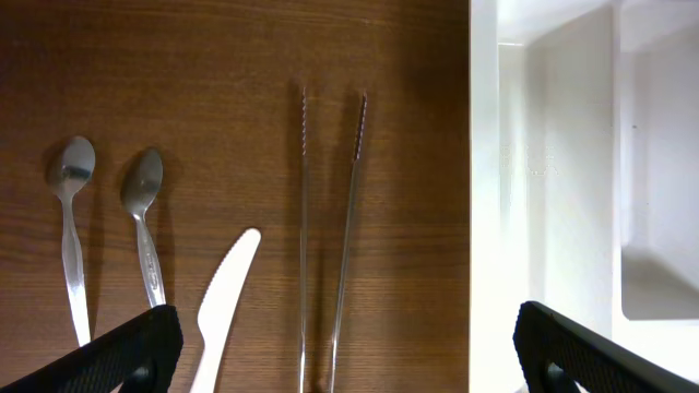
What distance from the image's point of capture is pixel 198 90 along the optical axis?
0.239 metres

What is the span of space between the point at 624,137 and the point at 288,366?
0.295 m

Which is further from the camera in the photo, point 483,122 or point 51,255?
point 51,255

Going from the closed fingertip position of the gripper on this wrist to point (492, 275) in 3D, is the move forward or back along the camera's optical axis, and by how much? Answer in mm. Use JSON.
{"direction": "forward", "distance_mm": 106}

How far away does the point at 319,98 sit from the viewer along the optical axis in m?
0.246

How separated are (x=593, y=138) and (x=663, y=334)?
0.418 feet

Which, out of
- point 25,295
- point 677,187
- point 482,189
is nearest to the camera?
point 482,189

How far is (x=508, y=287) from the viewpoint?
0.840ft

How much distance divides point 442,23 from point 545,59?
0.078 metres

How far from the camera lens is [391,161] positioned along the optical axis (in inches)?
9.84

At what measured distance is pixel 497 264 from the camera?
202 mm

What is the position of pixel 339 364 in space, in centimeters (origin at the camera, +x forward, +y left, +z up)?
(24.5, 0.8, -11.5)

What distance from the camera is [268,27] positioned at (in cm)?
24.4

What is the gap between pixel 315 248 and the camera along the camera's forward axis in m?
0.244

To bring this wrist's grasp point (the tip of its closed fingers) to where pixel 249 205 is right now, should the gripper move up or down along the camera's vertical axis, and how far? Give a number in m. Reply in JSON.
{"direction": "up", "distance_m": 0.028}

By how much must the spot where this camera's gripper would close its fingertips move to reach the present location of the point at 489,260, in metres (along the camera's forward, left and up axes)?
(0.106, -0.080, -0.002)

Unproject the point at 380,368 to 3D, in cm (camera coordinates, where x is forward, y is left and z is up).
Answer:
(24.7, -2.1, -12.0)

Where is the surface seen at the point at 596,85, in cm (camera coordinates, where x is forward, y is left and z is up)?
(22.0, -15.4, 7.0)

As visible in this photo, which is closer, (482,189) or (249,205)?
(482,189)

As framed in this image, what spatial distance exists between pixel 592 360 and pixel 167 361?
0.096 meters

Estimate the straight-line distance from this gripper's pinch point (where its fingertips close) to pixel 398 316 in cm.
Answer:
16.5

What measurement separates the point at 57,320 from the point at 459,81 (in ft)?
1.039

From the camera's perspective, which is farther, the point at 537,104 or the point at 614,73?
the point at 537,104

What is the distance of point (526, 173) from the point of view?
0.258 metres

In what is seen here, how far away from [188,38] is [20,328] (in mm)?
218

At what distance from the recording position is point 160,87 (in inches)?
9.33

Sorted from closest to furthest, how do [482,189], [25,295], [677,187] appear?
[482,189] < [25,295] < [677,187]
